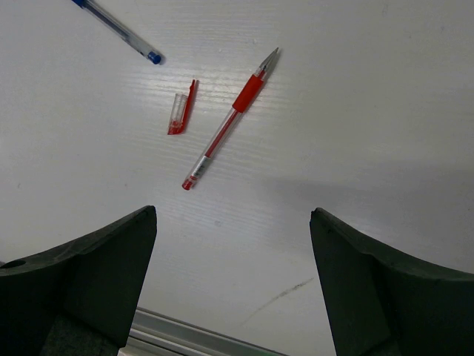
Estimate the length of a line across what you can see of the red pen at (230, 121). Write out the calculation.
Real span ≈ 13.6 cm
Edges: (186, 189), (278, 49)
Apparent span = sqrt((278 - 186)^2 + (189 - 49)^2) = 168 px
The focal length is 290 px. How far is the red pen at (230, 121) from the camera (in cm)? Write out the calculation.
Depth = focal length * real span / apparent span = 290 * 13.6 / 168 = 23.5 cm
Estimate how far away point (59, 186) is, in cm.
30.7
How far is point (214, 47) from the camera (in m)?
0.227
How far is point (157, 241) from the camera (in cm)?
28.5
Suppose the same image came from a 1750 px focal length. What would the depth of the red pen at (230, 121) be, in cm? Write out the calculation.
Depth = focal length * real span / apparent span = 1750 * 13.6 / 168 = 141.7 cm
